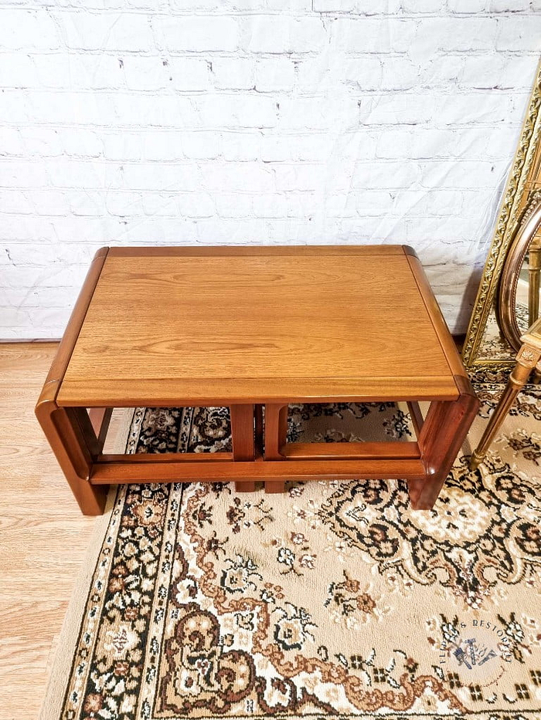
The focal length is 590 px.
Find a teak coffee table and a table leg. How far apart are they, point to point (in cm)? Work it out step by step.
Teak coffee table: pixel (256, 363), depth ≈ 107.1 cm
Table leg: pixel (443, 442), depth ≈ 114.3 cm
Gap across the image ≈ 39.2 cm
Depth gap = 114.3 − 107.1 = 7.2 cm
Distance = √(gap across the image² + depth gap²) = √(39.2² + 7.2²) = 39.9 cm
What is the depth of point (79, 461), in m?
1.16
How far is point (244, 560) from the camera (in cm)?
120.0
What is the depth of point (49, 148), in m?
1.28
